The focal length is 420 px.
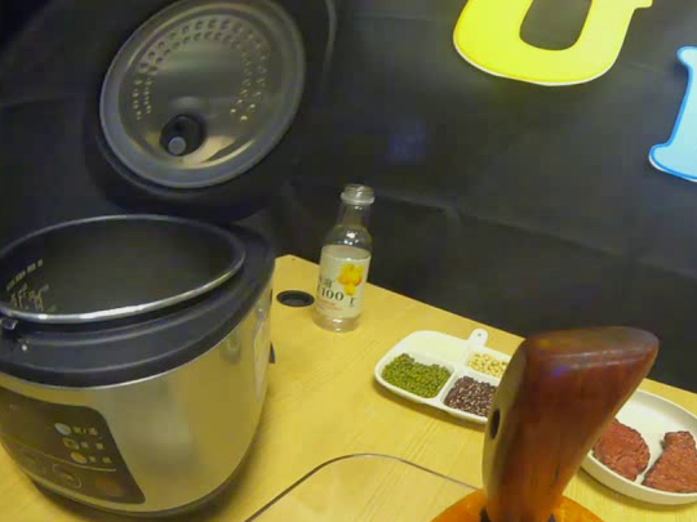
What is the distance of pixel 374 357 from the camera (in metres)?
0.478

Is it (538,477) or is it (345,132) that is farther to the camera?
(345,132)

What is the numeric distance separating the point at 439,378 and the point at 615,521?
24.6cm

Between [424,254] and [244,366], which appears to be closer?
[244,366]

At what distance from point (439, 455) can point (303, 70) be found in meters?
0.365

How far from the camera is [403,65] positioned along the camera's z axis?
68.3 centimetres

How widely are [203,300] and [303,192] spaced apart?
0.597 meters

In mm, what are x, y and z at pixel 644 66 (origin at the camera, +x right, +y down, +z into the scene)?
(446, -414, 510)

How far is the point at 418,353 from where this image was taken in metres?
0.468

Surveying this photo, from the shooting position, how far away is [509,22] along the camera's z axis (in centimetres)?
58.5

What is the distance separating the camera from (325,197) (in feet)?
2.570

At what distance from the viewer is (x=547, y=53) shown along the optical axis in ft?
1.864

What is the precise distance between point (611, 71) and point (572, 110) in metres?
0.114

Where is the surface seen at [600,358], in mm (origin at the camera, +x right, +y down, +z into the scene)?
(48, 21, 67)

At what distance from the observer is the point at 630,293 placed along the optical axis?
0.572 meters

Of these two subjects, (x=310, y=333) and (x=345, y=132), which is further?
(x=345, y=132)

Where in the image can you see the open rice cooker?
(119,361)

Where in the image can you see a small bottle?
(343,257)

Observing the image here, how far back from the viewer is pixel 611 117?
0.551 m
